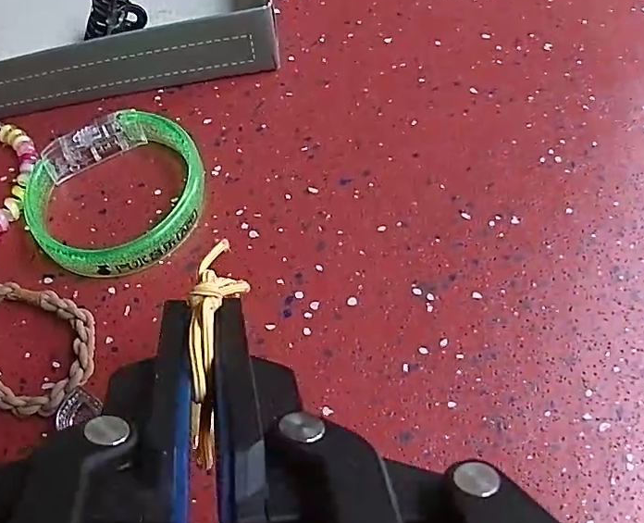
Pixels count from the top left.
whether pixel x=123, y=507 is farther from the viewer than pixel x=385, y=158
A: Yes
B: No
B
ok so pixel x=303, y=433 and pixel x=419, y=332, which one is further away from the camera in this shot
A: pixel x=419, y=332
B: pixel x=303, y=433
A
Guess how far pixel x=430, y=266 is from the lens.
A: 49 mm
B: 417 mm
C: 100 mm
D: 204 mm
D
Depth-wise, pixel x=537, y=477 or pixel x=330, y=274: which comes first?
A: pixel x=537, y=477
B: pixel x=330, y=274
A
